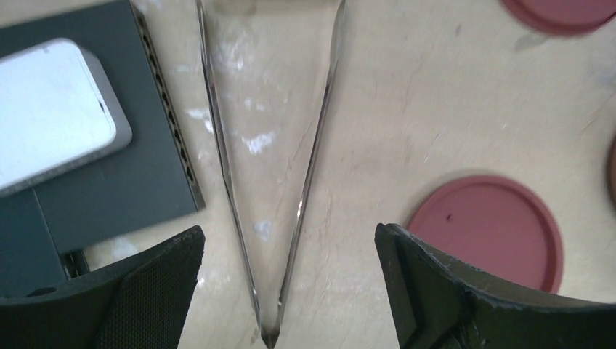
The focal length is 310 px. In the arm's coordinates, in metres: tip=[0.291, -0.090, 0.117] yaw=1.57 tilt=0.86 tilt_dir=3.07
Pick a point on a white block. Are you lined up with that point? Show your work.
White block: at (50, 109)
Going straight down, the gripper lands at: (291, 207)
Error right in the picture ≈ -0.152 m
Error up in the picture ≈ 0.065 m
Picture right, in the arm's axes = (cos(yaw), sin(yaw)) = (cos(1.57), sin(1.57)) = (0.001, 1.000)
Picture up, in the arm's axes = (-sin(yaw), cos(yaw)) = (-1.000, 0.001)
Move = error right * picture right + error up * picture up = -0.152 * (0.001, 1.000) + 0.065 * (-1.000, 0.001) = (-0.065, -0.152) m
Target = tip + move = (0.291, -0.090) + (-0.065, -0.152) = (0.226, -0.242) m
Length of the move = sqrt((-0.065)^2 + (-0.152)^2) = 0.165 m
Lined up (within 0.02 m)? 0.165 >= 0.02, so no
